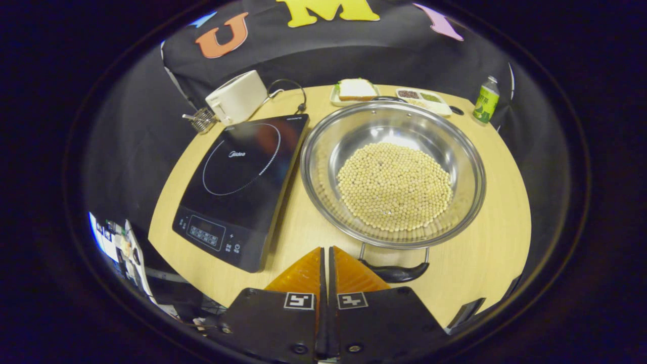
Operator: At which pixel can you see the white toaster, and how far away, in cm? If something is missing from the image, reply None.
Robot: (236, 103), 40.4 cm
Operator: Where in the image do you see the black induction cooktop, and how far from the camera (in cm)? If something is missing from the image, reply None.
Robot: (242, 177), 26.4 cm
